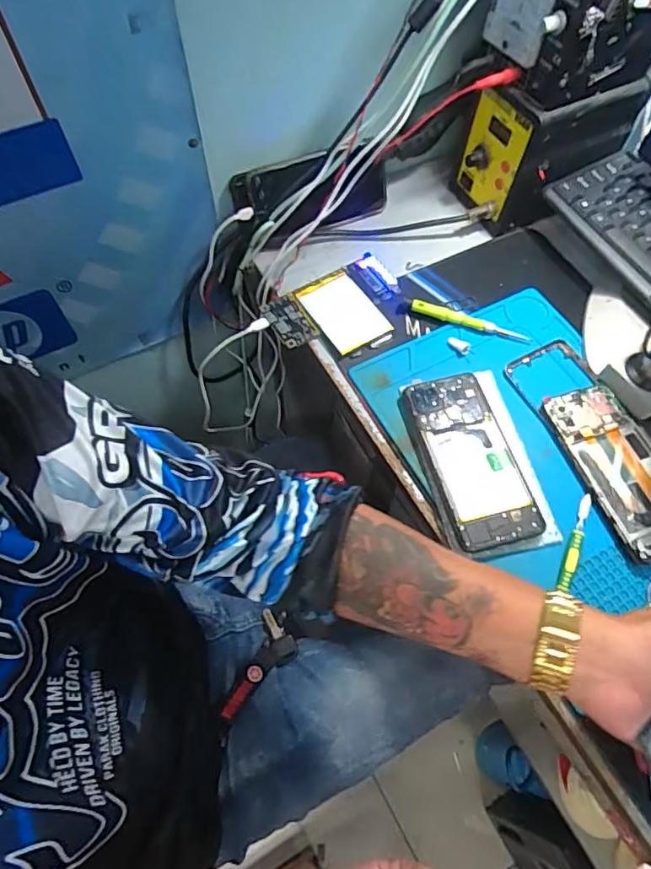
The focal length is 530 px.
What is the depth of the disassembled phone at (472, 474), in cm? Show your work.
Edges: (429, 381), (508, 546)
Actual size across the view ≈ 16.1 cm
Size in pixels = √((508 − 429)² + (546 − 381)²) = 183 px
Depth = focal length × actual size / size in pixels = 530 × 16.1 / 183 = 46.6 cm
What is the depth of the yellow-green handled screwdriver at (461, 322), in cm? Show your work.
Edges: (407, 304), (528, 339)
Actual size across the view ≈ 12.9 cm
Size in pixels = √((528 − 407)² + (339 − 304)²) = 126 px
Depth = focal length × actual size / size in pixels = 530 × 12.9 / 126 = 54.3 cm
